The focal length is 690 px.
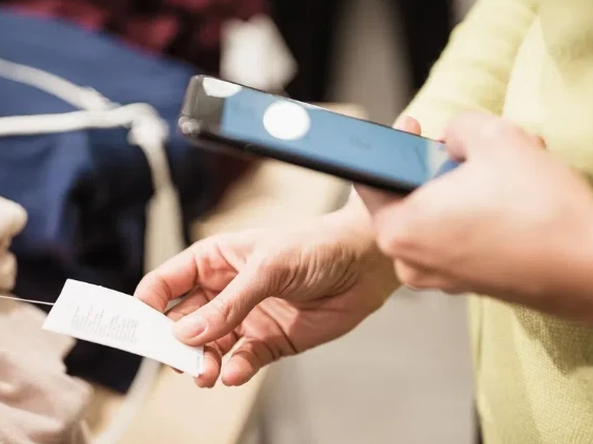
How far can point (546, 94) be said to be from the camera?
0.36 m

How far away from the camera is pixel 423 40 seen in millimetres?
1261

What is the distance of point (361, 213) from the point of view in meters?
0.47

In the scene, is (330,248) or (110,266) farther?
(110,266)

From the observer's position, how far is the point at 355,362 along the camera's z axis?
1.29 metres

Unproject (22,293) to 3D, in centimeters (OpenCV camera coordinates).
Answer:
(-22, 6, 55)

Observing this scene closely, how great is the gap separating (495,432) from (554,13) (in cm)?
29

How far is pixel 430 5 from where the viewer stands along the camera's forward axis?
1.23m

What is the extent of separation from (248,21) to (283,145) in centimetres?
69

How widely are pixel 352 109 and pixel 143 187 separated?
397mm

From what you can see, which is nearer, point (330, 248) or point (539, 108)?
point (539, 108)

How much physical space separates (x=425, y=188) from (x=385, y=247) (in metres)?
0.03

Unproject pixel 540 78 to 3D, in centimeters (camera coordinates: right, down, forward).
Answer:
(13, -8, 38)

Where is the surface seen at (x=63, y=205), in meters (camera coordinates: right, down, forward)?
(-0.18, -0.01, 0.54)

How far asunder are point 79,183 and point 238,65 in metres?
0.61

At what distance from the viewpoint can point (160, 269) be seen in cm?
44

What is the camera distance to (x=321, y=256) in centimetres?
45

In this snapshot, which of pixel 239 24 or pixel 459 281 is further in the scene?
pixel 239 24

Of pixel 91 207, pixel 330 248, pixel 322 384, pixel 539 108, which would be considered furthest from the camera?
pixel 322 384

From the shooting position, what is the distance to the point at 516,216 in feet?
0.92

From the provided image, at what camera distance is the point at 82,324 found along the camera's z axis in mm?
373

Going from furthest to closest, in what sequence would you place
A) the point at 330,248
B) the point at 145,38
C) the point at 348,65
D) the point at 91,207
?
1. the point at 348,65
2. the point at 145,38
3. the point at 91,207
4. the point at 330,248

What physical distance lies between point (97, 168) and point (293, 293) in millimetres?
222
